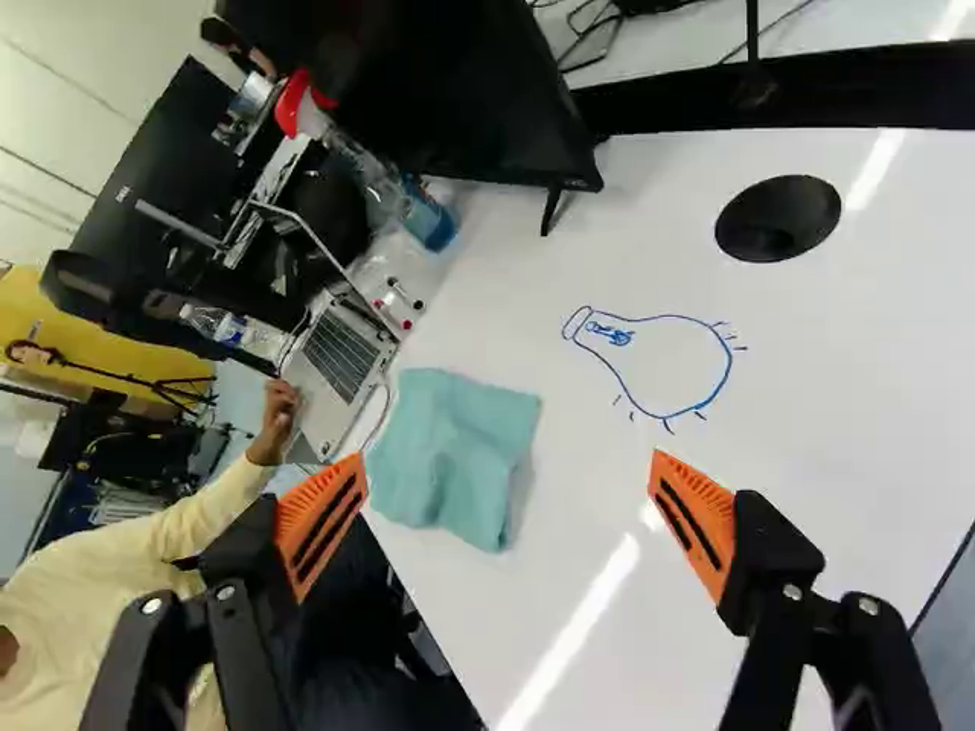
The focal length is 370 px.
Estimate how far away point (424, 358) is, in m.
0.536
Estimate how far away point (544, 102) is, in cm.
31.8
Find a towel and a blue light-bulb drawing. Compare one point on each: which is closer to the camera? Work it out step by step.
Towel: at (448, 448), depth ~ 39.6 cm
Blue light-bulb drawing: at (664, 366), depth ~ 32.7 cm
Compare the depths: 32.7 < 39.6
Closer: blue light-bulb drawing
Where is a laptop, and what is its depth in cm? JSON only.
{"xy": [338, 352], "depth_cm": 66.9}
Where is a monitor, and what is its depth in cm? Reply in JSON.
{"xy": [442, 92], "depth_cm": 37.9}
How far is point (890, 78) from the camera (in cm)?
29.6
